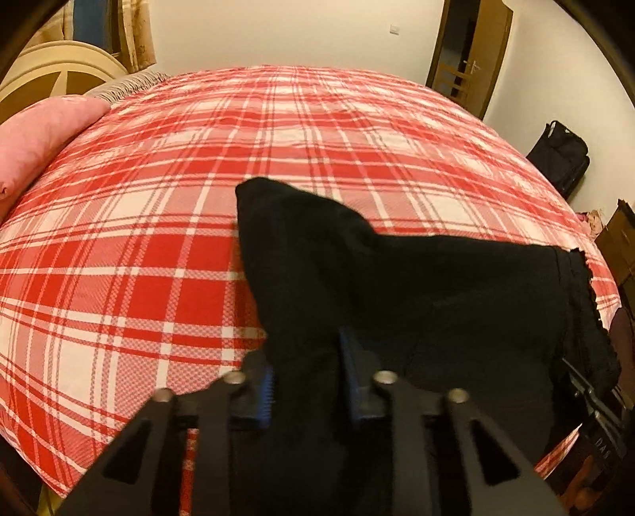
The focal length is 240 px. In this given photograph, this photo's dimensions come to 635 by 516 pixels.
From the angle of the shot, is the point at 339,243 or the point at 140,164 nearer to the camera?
the point at 339,243

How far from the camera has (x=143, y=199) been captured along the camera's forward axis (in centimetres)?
20.0

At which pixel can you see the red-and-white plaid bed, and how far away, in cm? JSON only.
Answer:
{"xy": [158, 237], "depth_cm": 17.2}

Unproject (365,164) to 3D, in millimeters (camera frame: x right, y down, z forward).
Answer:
(66, -127, 270)

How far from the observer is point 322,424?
90 mm

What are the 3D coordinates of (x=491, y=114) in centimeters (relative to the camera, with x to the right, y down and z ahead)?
(209.8, -179.9, 177.2)

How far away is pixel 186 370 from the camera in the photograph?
121 millimetres

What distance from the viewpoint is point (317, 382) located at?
0.333ft

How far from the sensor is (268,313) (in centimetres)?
11.7

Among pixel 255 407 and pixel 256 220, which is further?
pixel 256 220

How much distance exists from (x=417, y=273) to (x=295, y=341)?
8.8 cm

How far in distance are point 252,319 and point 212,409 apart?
0.083 metres

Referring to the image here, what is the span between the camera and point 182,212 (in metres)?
0.191

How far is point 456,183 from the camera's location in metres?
0.265

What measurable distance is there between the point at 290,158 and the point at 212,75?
0.921 m

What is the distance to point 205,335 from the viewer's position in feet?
0.441

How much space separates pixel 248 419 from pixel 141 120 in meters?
0.607

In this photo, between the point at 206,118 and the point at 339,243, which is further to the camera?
the point at 206,118

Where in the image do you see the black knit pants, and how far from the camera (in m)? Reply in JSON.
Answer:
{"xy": [397, 277], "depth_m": 0.145}
